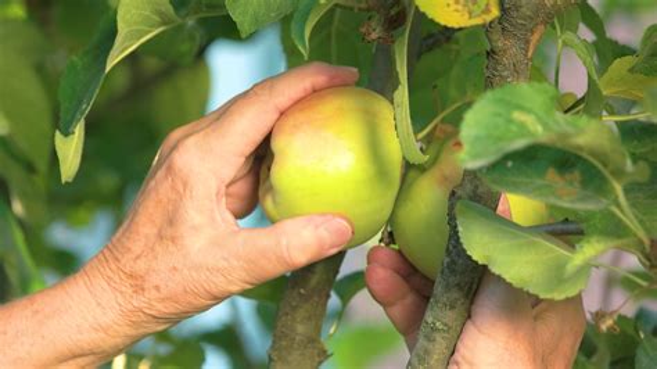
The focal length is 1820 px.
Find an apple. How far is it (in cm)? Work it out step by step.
Location: (334, 160)
Opposite edges: (275, 221), (390, 104)
Size in pixels = sqrt((390 - 275)^2 + (221 - 104)^2) = 164 px
True size: about 7.4 cm
Depth = focal length * true size / size in pixels = 1820 * 7.4 / 164 = 82.1 cm
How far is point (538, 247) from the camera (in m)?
0.74
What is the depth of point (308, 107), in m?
0.84
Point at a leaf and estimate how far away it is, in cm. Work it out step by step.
Location: (538, 126)
Opposite edges: (466, 115), (643, 172)
Size in pixels = sqrt((643 - 466)^2 + (172 - 115)^2) = 186 px
True size: about 6.9 cm
Depth = focal length * true size / size in pixels = 1820 * 6.9 / 186 = 67.5 cm
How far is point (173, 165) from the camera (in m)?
0.86
